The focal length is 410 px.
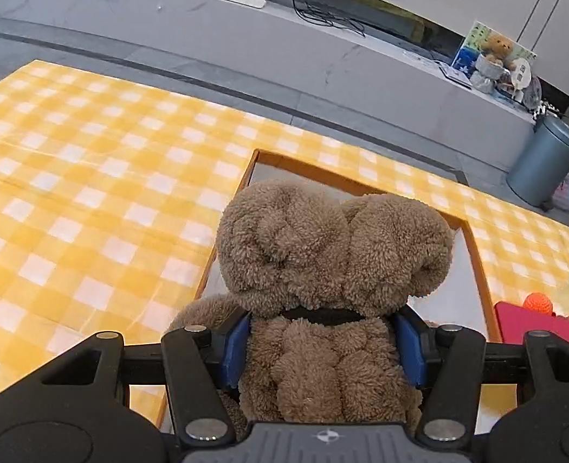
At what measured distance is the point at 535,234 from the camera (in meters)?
0.617

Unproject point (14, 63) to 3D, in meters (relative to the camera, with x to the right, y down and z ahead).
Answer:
(-1.172, -0.691, 1.342)

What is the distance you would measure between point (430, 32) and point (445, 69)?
0.704 ft

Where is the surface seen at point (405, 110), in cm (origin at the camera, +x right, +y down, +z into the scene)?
(54.1, -55.1, 173.6)

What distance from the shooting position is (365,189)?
0.352 metres

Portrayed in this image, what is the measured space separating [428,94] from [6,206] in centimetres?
171.2

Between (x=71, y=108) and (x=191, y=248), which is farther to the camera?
(x=71, y=108)

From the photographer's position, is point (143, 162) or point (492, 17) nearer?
point (143, 162)

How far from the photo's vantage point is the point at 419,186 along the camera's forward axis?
0.604m

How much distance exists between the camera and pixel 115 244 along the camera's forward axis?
36.0 cm

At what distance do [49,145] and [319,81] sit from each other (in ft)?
4.812

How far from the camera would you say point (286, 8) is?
1658mm

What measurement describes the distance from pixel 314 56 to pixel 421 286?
1703 mm

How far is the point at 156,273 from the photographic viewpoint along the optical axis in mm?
352

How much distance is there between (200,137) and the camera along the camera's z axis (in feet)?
1.723

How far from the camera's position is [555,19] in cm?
149.9

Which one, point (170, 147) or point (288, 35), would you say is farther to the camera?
point (288, 35)
